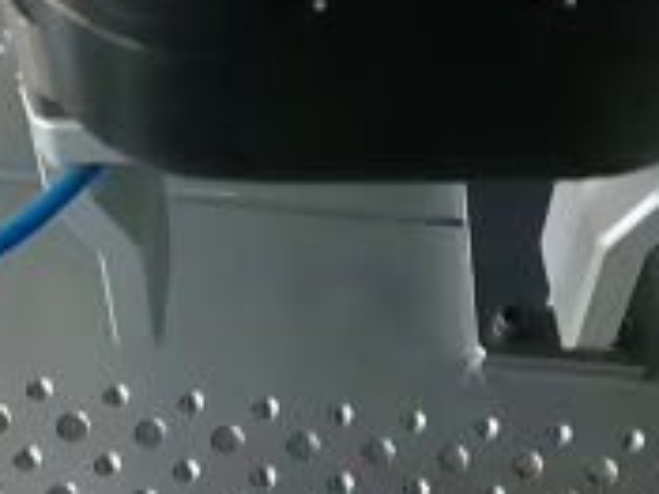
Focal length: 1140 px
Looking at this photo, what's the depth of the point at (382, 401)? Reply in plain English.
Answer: Roughly 30.9 cm from the viewpoint.
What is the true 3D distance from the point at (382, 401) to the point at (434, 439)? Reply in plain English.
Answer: 1.7 cm
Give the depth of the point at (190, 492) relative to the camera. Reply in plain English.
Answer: Around 28.4 cm.
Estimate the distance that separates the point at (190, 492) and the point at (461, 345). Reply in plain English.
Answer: 8.9 cm or so.
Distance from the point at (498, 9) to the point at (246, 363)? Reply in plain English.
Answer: About 23.3 cm, straight-line.
